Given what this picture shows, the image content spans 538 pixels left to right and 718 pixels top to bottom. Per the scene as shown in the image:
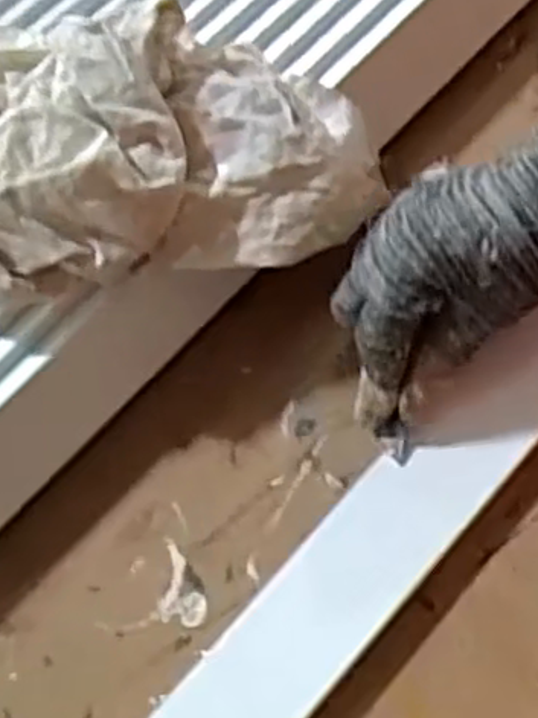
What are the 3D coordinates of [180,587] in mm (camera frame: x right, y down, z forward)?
(-39, 104, 484)

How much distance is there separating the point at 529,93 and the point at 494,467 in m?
0.212

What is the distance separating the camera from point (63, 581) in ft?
1.629

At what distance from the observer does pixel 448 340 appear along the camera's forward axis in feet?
1.430

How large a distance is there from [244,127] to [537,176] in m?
0.139

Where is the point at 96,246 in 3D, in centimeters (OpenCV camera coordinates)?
(-7.5, -5.0, 45.5)

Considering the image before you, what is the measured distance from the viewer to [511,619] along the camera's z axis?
45.1 centimetres

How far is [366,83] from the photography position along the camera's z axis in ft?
1.661

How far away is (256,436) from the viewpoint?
501 millimetres

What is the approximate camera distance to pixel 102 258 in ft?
1.497

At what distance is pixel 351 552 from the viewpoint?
1.494 ft

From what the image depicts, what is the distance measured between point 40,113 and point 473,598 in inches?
11.33

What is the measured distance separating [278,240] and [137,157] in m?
0.072

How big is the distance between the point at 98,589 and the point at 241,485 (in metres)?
0.079

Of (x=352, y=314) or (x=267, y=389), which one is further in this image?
(x=267, y=389)

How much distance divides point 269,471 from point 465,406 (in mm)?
99

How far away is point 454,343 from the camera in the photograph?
1.431ft

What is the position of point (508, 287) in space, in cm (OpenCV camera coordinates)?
(10.0, -3.0, 41.8)

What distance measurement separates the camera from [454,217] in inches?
16.33
